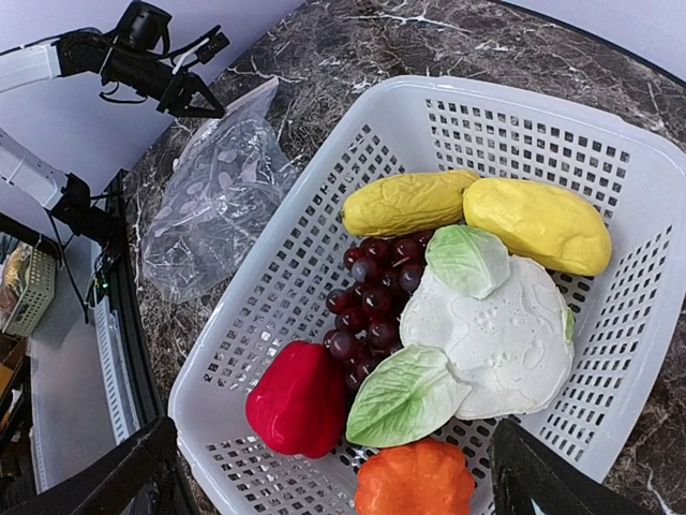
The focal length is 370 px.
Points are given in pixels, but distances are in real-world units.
- I'd like to know the distance between point (87, 256) and point (132, 18).
- 518 millimeters
- Give the depth of point (132, 18) relative to the camera.
- 383 millimeters
- Is point (87, 256) nearer the camera than point (568, 87) is? Answer yes or no.
- no
- Estimate depth: point (34, 232).
- 733 millimeters
- How far is point (122, 340) from me, looking through this camera?
- 498 millimeters
- When you look at this picture and think about how far things are from the camera, which would you say is nearer, point (45, 427) or point (94, 423)?
- point (94, 423)
- What is the Euclidean distance between point (568, 87) and point (34, 232)?
- 1115 millimeters
